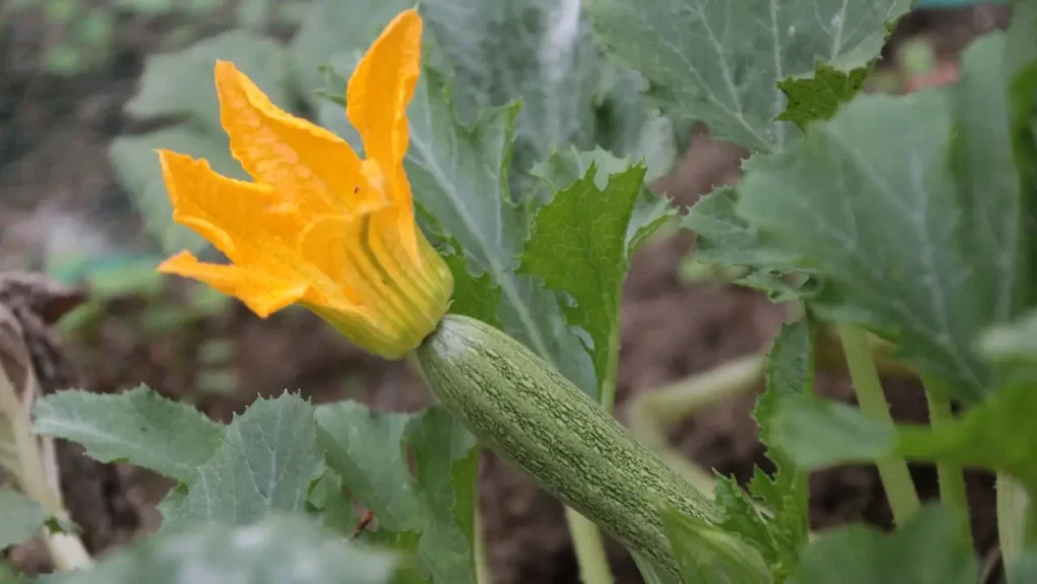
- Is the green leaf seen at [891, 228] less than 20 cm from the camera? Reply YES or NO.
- NO
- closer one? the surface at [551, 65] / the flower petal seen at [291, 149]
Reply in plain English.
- Comparing the surface at [551, 65] and the flower petal seen at [291, 149], the smaller distance from the camera belongs to the flower petal seen at [291, 149].
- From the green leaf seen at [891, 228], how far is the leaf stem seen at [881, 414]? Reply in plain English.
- Taking depth into account, the green leaf seen at [891, 228] and the leaf stem seen at [881, 414] are 17.2 cm apart.
